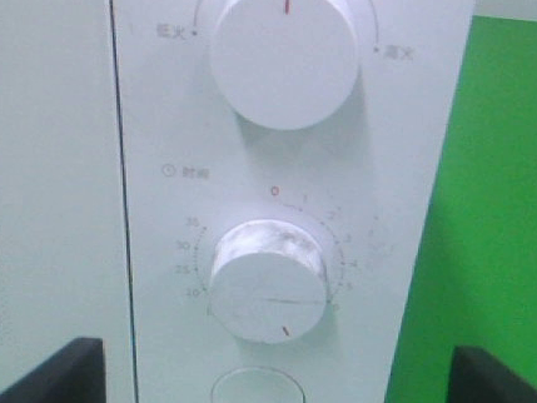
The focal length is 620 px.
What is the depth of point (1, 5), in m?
0.166
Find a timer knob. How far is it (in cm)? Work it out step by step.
Pixel: (271, 280)
Endpoints: (268, 219), (268, 343)
Size in the image = 343 - 219 = 124 px
Actual size ≈ 4.0 cm
Distance from the camera = focal length × actual size / size in the image = 620 × 4.0 / 124 = 20.0 cm
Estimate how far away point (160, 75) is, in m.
0.173
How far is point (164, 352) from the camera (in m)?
0.227
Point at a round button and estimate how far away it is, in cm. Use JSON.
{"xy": [253, 399], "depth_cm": 23.8}
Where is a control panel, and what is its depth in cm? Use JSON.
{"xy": [297, 172], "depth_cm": 18.6}
